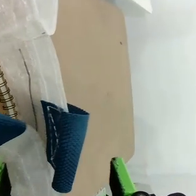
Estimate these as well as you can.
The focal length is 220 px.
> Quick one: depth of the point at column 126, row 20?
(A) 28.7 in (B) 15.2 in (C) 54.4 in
(C)
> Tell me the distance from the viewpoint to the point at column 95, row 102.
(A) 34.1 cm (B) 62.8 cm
(B)
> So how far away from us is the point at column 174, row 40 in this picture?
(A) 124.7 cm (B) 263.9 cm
(A)
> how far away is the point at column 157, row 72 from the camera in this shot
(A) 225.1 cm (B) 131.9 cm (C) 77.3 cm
(B)
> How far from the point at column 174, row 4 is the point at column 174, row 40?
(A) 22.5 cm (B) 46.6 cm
(A)
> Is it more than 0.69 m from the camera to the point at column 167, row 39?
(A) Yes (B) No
(A)
